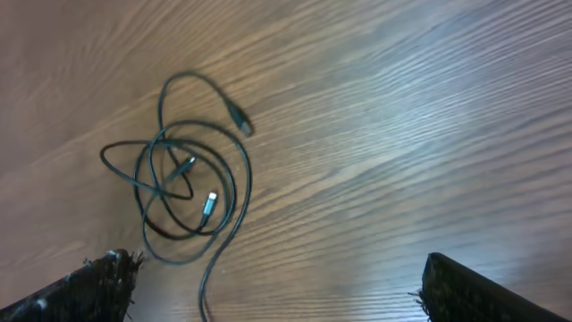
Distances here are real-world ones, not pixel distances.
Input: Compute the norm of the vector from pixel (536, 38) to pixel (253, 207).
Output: Approximately 28.1cm.
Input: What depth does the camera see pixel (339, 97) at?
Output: Approximately 27.2cm.
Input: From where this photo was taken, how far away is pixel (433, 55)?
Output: Approximately 23.5cm.
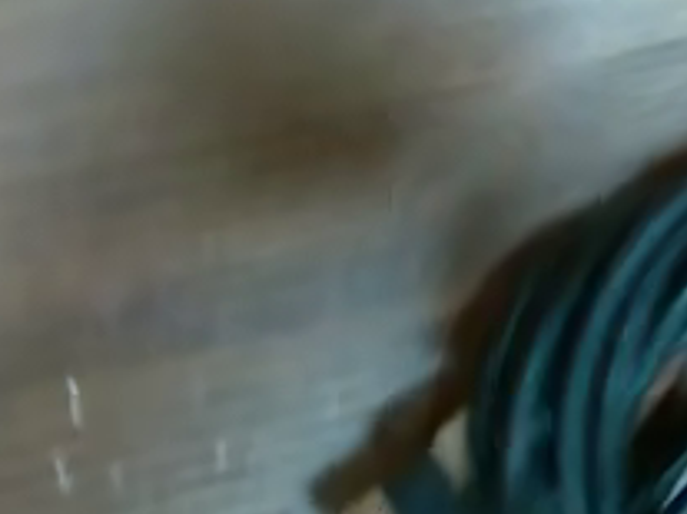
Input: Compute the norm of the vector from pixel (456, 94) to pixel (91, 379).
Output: Approximately 6.0cm.
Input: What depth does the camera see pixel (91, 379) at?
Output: Approximately 15.0cm.
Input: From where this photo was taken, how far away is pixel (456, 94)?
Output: Approximately 13.9cm.
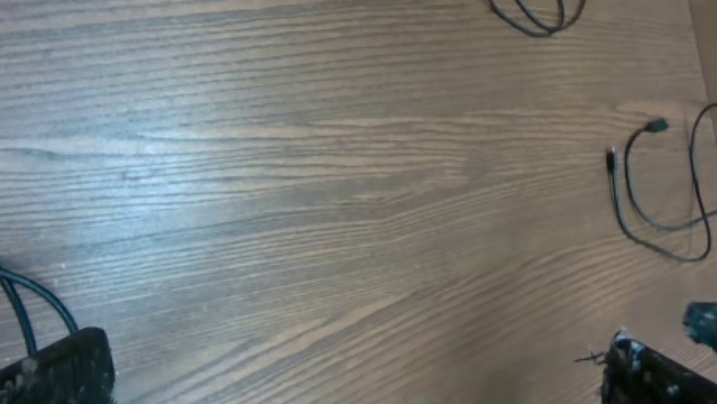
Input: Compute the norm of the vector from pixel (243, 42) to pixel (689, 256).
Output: Approximately 68.3cm.
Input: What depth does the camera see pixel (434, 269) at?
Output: Approximately 48.6cm.
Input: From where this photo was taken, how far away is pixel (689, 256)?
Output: Approximately 72.1cm.
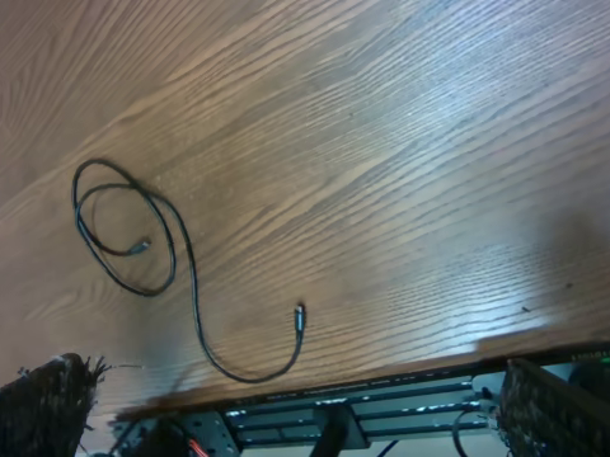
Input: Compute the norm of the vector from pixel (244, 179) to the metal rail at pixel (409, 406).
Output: Approximately 27.5cm.
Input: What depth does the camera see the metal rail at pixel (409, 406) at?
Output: Approximately 39.4cm.
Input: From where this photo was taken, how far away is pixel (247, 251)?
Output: Approximately 44.6cm.
